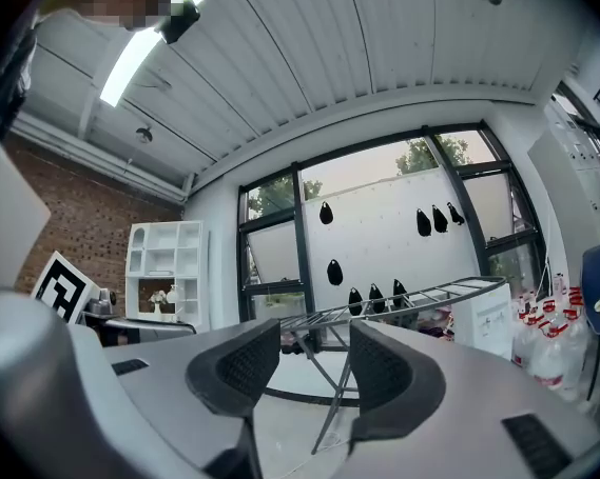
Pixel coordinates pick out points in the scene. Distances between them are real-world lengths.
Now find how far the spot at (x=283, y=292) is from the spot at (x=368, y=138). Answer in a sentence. That's roughly 201 cm.
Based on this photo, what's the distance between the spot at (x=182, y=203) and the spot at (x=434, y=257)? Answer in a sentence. I'd say 338 cm.
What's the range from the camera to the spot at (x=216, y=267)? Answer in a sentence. I'd say 175 cm.
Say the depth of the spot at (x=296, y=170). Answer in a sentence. It's roughly 190 cm from the lens.
